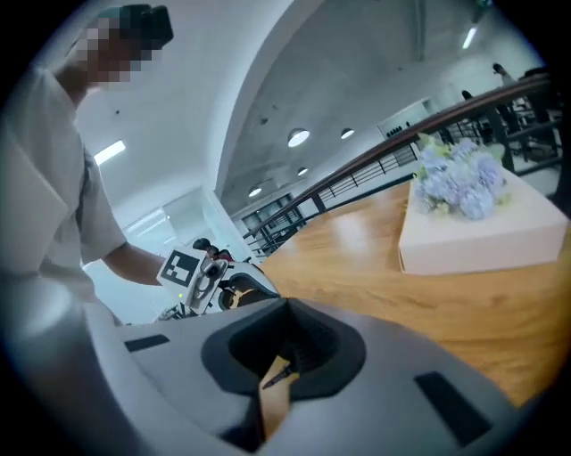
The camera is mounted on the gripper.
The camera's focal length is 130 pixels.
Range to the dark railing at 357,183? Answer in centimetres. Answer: 524.2
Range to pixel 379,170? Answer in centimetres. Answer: 438.0
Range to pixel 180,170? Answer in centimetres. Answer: 225.9
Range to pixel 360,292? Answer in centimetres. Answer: 19.8
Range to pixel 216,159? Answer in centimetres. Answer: 192.2
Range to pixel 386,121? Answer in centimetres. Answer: 352.6
